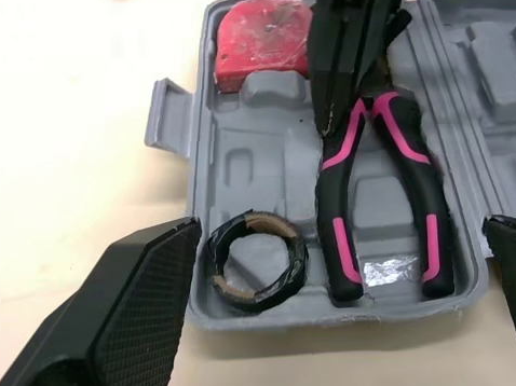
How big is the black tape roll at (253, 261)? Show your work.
Actual size ≈ 4.2 cm
Endpoints: (210, 283), (301, 238)
Size in the image = sqrt((301 - 210)^2 + (283 - 238)^2) = 102 px
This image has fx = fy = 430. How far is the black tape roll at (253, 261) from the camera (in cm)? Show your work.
Depth = focal length * actual size / size in the image = 430 * 4.2 / 102 = 17.7 cm
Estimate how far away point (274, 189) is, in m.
0.205
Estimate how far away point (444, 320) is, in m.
0.173
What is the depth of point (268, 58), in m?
0.235
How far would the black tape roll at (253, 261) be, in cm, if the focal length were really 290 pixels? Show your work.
Depth = focal length * actual size / size in the image = 290 * 4.2 / 102 = 11.9 cm
